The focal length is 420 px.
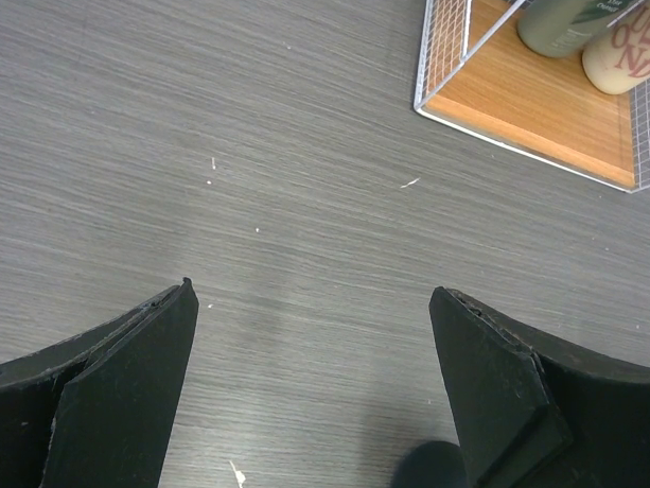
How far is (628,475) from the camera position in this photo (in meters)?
0.061

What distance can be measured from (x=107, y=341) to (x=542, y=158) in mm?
492

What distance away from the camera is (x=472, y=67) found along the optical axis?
455 mm

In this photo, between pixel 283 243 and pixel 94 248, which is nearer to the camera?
pixel 94 248

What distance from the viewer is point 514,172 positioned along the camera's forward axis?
45.3 cm

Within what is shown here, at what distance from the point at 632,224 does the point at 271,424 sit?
475 millimetres

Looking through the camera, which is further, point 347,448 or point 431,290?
point 431,290

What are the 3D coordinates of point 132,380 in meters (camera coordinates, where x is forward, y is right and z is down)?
(0.097, -0.045, 0.032)

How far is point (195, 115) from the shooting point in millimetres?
355

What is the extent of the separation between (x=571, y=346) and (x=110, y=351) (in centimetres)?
10.0

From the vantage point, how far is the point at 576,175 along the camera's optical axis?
1.587ft

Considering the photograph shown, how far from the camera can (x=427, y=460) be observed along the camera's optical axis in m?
0.342

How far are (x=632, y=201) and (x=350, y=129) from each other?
371 mm

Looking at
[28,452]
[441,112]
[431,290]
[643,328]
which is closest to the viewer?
[28,452]

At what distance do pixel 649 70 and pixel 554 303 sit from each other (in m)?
0.291

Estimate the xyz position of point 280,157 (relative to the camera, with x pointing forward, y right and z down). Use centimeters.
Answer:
(37.0, -3.9, -7.6)

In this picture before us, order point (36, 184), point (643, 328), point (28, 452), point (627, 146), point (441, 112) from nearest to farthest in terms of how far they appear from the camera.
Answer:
point (28, 452) → point (36, 184) → point (441, 112) → point (643, 328) → point (627, 146)

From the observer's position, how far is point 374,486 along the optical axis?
0.325 m

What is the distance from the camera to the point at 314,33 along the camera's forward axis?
41.5 cm

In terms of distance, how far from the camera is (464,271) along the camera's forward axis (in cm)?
40.1

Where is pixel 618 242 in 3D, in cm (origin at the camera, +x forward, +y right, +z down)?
(47.9, 34.2, -0.2)

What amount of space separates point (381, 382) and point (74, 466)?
299 millimetres

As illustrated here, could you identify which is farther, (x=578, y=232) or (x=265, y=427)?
(x=578, y=232)
